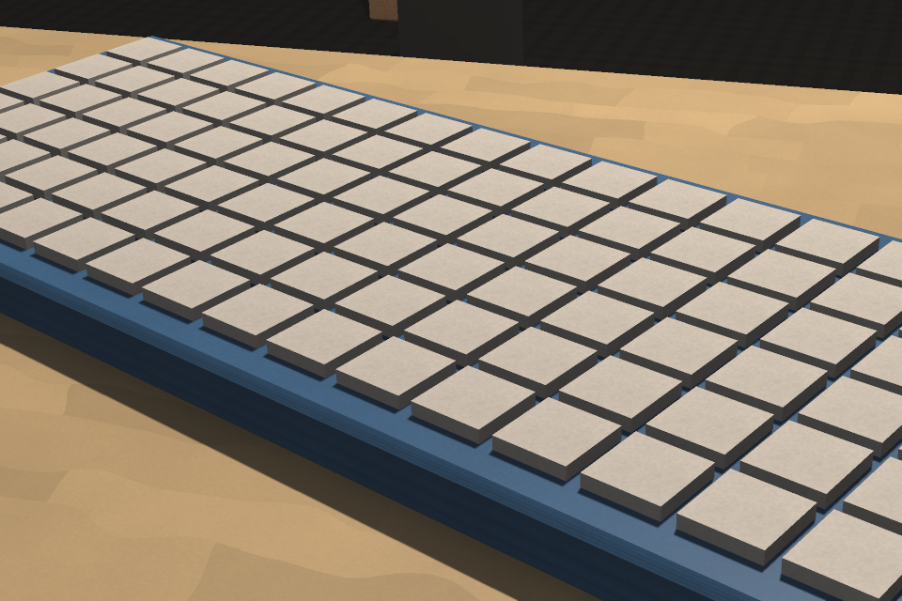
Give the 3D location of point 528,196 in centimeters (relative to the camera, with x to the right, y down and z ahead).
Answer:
(1.8, -2.4, 36.5)

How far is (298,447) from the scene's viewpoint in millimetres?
295

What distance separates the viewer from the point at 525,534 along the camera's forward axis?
26.1cm

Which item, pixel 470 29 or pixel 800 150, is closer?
pixel 800 150

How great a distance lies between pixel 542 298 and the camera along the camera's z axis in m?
0.32

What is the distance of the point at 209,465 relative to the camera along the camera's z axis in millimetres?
298

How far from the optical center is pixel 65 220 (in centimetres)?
36.0

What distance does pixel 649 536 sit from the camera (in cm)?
24.9

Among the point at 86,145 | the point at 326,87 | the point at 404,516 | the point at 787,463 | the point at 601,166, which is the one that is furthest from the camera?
the point at 326,87

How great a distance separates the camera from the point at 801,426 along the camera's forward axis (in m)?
0.27

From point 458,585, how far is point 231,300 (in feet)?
0.29

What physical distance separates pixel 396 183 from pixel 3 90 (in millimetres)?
139

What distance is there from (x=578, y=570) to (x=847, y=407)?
5.9cm

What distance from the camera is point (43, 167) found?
0.39 m

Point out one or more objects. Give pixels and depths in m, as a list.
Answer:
- keyboard (474, 321): 0.309 m

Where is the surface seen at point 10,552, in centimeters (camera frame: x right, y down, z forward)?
(-7.7, 4.4, 27.5)

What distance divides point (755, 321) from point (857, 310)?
0.067ft

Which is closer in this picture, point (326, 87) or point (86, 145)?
point (86, 145)
